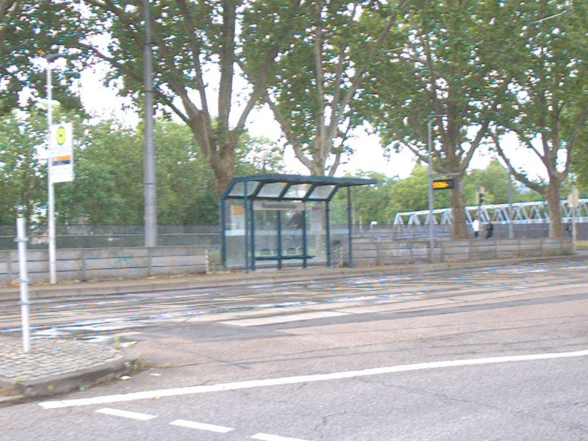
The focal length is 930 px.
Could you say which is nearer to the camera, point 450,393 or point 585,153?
point 450,393

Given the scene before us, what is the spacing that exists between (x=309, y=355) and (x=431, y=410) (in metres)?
2.61

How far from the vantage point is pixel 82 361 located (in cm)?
833

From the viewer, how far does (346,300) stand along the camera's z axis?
15.6 meters

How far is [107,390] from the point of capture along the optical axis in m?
7.73

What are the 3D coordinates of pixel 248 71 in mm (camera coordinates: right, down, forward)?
(-1828, -5605, 36644)

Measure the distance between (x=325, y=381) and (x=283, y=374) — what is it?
0.46 metres

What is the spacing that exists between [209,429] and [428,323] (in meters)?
6.74

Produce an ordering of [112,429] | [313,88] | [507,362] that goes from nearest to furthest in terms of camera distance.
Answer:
1. [112,429]
2. [507,362]
3. [313,88]

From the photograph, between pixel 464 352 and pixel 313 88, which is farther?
pixel 313 88

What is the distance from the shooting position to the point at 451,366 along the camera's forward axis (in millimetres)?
9136

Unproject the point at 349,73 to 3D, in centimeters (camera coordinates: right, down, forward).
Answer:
(256, -653, 4350)

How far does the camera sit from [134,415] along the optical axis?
6.71 metres

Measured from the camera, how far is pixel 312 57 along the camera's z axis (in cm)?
3837

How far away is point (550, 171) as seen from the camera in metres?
53.5

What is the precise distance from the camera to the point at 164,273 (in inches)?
961

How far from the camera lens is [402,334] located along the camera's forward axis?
11.5 metres

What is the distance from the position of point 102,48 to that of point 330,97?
40.5 ft

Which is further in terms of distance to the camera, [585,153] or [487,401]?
[585,153]

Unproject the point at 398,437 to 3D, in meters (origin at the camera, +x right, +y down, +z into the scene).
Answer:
(0.71, 1.40, 6.32)

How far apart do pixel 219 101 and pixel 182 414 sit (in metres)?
26.5

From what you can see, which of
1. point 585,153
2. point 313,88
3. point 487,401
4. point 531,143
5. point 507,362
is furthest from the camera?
point 585,153

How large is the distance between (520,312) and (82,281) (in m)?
10.8
